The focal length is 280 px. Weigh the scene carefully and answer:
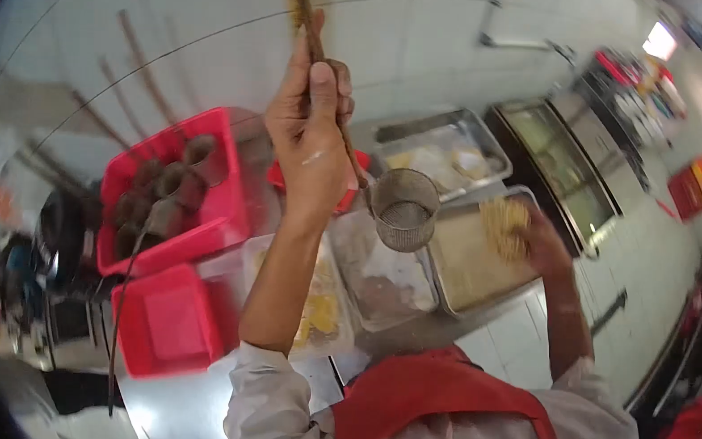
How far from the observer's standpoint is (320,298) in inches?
20.27

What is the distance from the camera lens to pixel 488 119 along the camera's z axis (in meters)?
1.825

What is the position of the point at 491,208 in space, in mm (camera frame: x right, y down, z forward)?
(222, -15, 396)

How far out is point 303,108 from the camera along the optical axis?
19.6 centimetres

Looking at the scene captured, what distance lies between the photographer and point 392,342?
1.884 ft

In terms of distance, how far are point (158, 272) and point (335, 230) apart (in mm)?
435

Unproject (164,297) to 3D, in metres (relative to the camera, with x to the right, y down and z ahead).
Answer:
(-0.438, 0.190, 0.518)

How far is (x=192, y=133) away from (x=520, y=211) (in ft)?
2.344

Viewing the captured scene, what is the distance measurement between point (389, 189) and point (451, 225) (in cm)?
21.8

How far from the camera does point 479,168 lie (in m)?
0.650

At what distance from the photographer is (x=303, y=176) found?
0.206 m

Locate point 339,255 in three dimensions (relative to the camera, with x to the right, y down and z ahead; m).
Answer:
(-0.024, 0.072, 0.558)

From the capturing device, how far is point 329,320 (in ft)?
1.642

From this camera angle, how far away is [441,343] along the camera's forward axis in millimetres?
603

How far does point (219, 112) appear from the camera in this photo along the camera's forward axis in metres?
0.572
